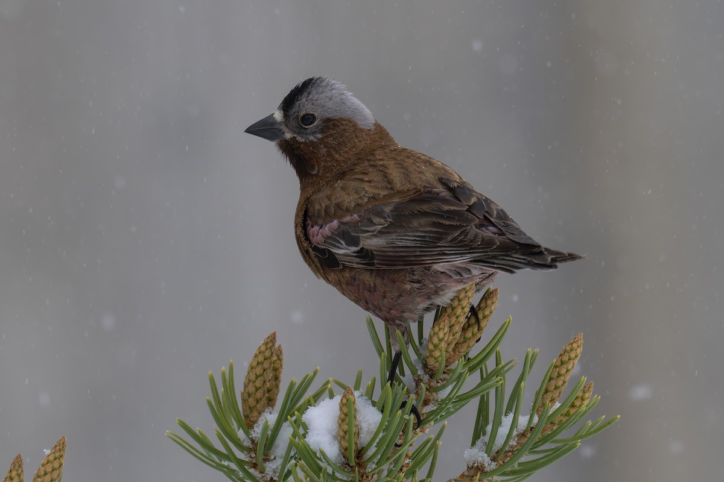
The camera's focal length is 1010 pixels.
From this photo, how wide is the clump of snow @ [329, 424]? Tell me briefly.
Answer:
The physical width of the clump of snow @ [329, 424] comes out to 3.1 centimeters.
